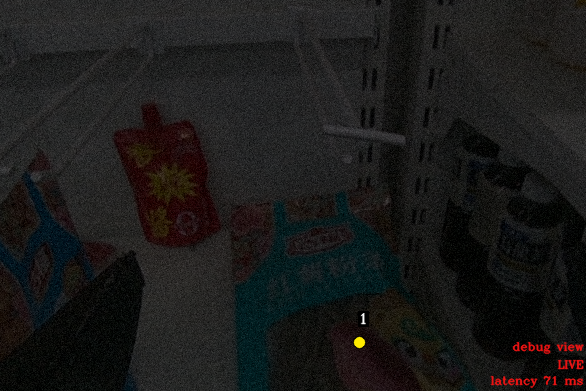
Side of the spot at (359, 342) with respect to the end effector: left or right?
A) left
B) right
B) right
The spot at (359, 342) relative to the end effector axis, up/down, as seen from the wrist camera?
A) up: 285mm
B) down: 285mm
B) down: 285mm
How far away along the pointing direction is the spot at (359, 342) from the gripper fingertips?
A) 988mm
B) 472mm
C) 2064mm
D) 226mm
D) 226mm
